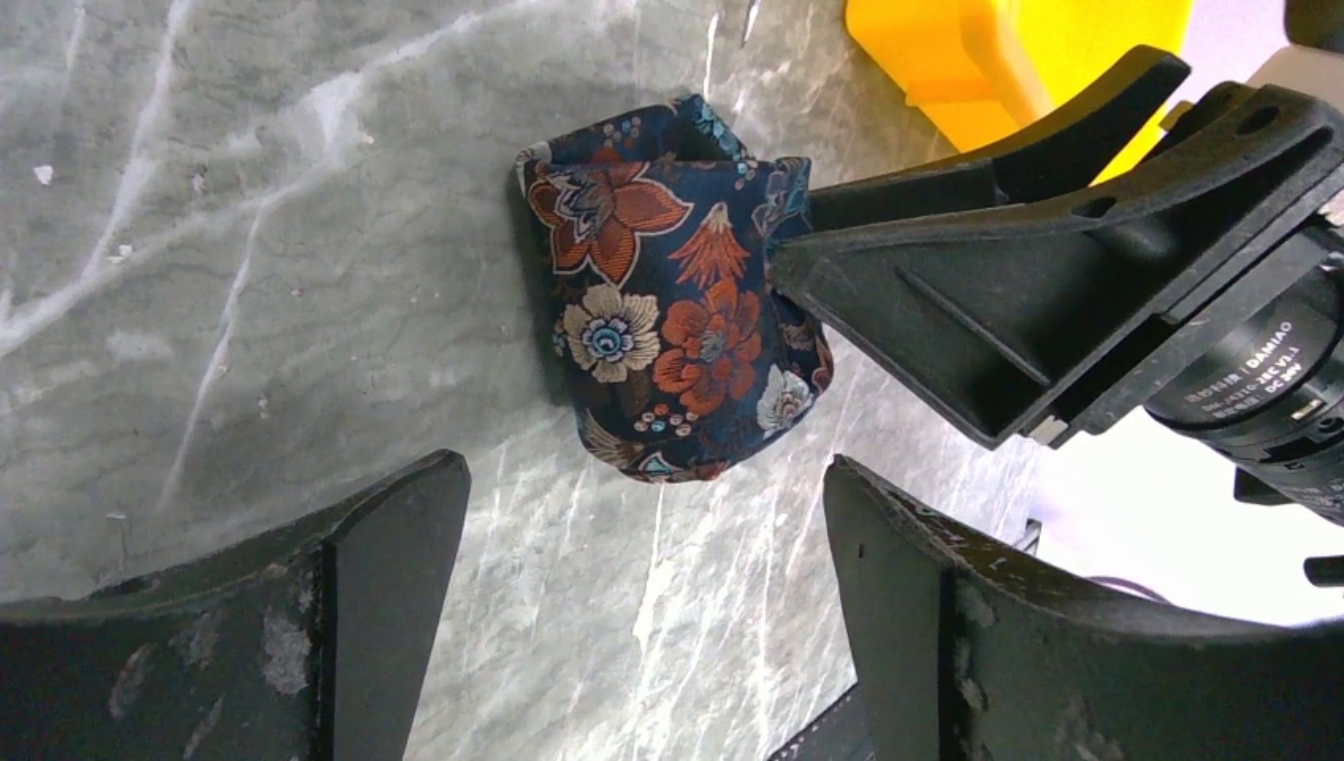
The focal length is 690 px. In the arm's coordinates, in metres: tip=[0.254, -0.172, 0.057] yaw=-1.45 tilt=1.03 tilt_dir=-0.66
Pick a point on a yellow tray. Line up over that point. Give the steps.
Yellow tray: pixel (986, 59)
Going straight down, the gripper lands at: (505, 422)
Error right in the image ≈ 0.156 m
Error up in the image ≈ 0.106 m
Image right, in the arm's axes = (cos(yaw), sin(yaw)) = (cos(-1.45), sin(-1.45)) = (0.121, -0.993)
Image up, in the arm's axes = (-sin(yaw), cos(yaw)) = (0.993, 0.121)
Move = error right × image right + error up × image up = 0.156 × (0.121, -0.993) + 0.106 × (0.993, 0.121) = (0.124, -0.142) m
Target = tip + move = (0.254, -0.172) + (0.124, -0.142) = (0.378, -0.314) m
Distance to move = √(0.124² + (-0.142)²) = 0.189 m
Lined up already (within 0.02 m)? 0.189 ≥ 0.02, so no
